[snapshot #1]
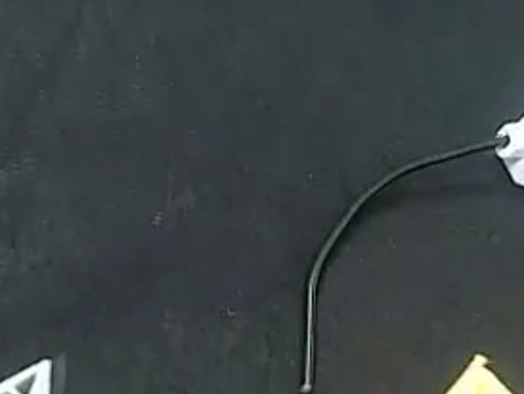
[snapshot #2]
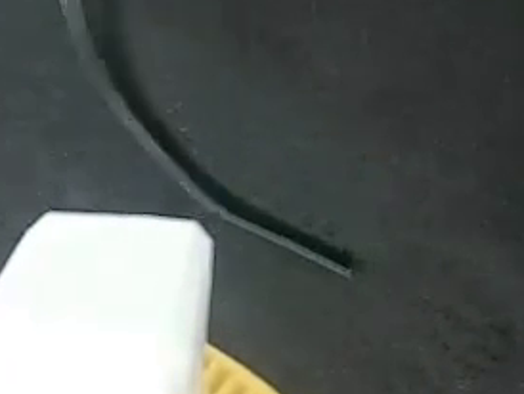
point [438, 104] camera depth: 21.8 centimeters
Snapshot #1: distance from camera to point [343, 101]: 31.5 centimeters
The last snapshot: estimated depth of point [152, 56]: 22.9 centimeters
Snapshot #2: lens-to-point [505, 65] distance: 21.4 centimeters
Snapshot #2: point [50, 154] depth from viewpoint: 24.0 centimeters
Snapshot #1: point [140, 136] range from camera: 27.6 centimeters
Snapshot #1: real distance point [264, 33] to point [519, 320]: 13.0 centimeters
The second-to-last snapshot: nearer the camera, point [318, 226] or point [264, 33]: point [318, 226]
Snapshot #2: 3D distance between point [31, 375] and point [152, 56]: 15.3 centimeters
